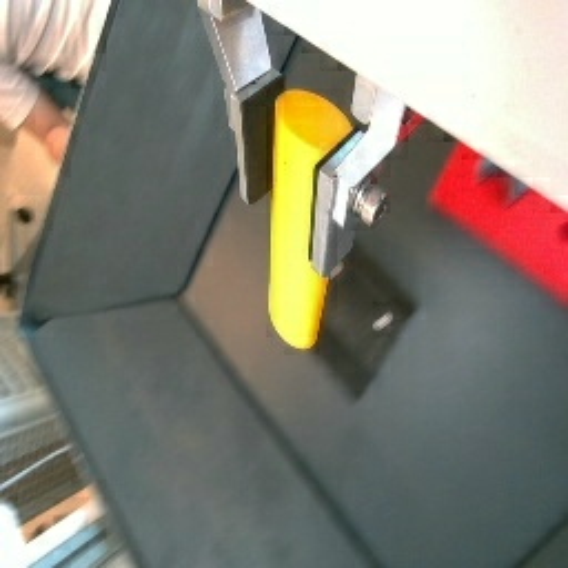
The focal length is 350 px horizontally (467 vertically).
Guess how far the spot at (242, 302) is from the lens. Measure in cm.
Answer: 52.0cm
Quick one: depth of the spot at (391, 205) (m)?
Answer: 0.420m
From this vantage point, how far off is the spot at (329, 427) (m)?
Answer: 0.462m
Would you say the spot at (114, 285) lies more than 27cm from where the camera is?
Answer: yes
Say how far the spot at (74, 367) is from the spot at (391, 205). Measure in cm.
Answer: 48.3cm
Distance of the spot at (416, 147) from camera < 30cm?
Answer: no
